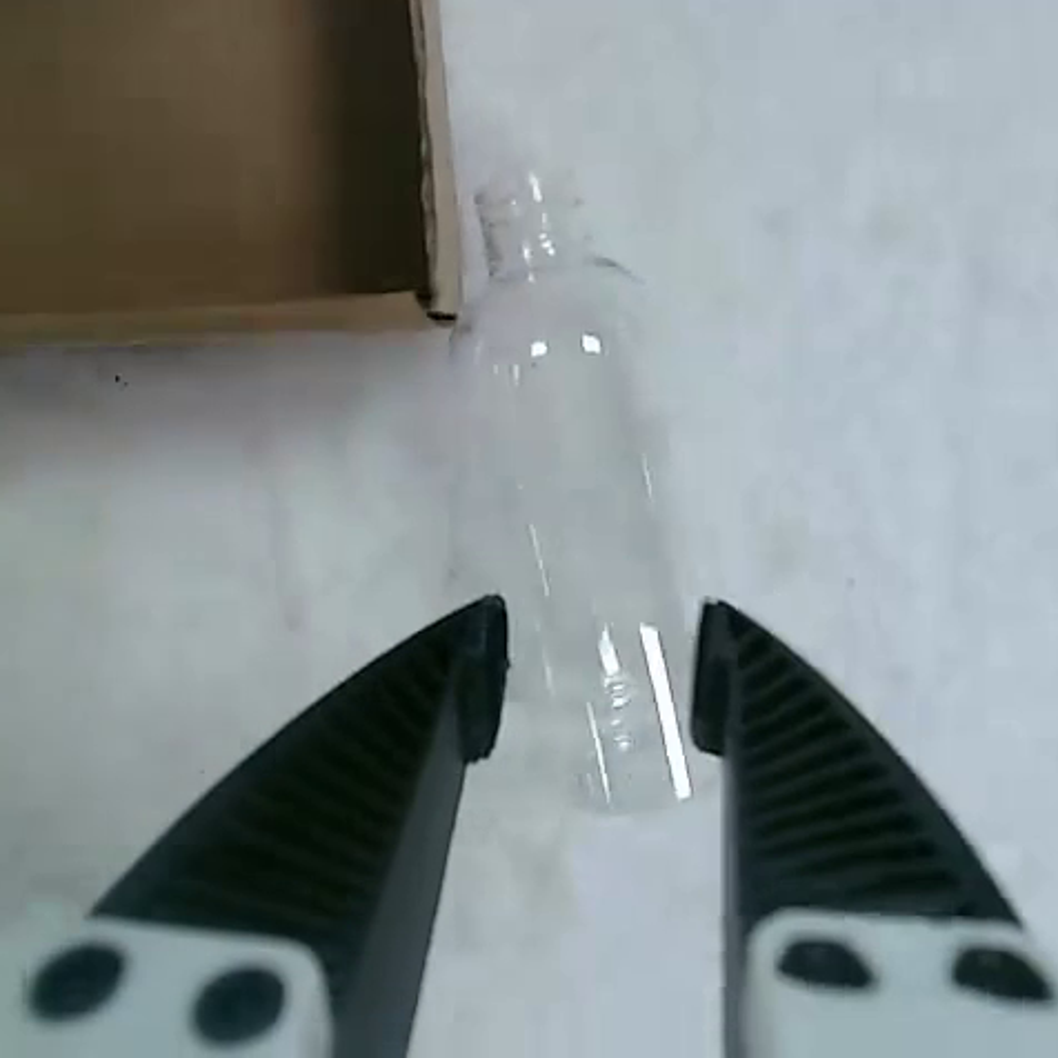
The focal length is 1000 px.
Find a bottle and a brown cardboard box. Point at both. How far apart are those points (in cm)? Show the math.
Bottle: pixel (556, 523), depth ≈ 22.3 cm
Brown cardboard box: pixel (156, 163), depth ≈ 21.2 cm
Offset in the image plane ≈ 11.3 cm
Depth offset = 22.3 - 21.2 = 1.1 cm
Distance = sqrt(offset in the image plane^2 + depth offset^2) = sqrt(11.3^2 + 1.1^2) = 11.4 cm
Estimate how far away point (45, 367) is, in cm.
22.1
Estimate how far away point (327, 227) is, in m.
0.215
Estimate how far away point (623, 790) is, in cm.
23.0
